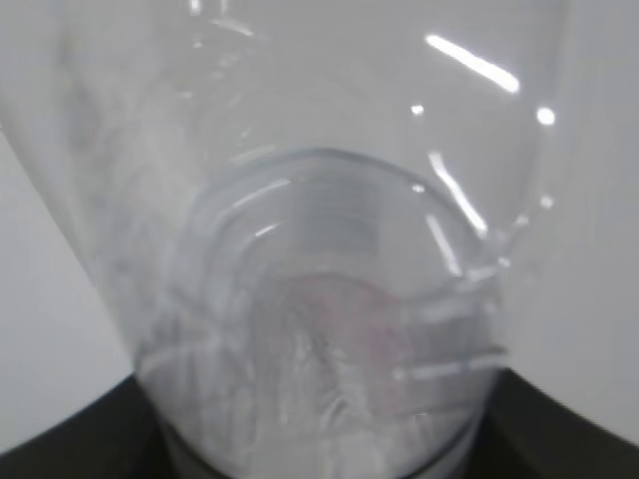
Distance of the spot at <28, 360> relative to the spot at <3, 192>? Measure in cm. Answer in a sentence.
From the spot at <3, 192> to the spot at <28, 360> it is 12.6 cm.

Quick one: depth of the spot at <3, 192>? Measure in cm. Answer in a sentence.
The distance between the camera and the spot at <3, 192> comes out to 37.0 cm.

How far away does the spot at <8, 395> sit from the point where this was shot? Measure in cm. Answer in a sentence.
The estimated depth of the spot at <8, 395> from the camera is 33.4 cm.

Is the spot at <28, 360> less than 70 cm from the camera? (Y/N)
Y

